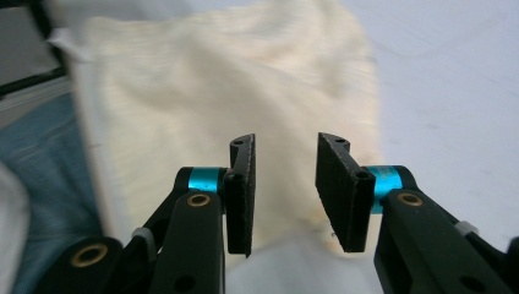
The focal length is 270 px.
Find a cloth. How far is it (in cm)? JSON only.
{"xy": [258, 69], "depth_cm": 24.1}
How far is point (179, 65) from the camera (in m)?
0.253
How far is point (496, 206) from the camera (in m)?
0.156
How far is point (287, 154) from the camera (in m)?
0.187
